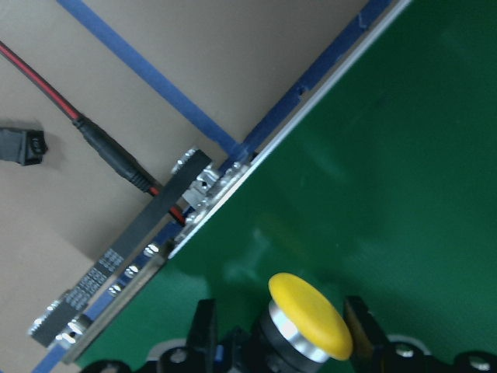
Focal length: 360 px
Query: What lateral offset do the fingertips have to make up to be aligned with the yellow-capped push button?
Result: 0.9 cm right.
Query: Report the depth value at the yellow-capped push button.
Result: Roughly 13.9 cm from the viewpoint.
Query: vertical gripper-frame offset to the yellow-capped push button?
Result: Roughly 1.4 cm up.
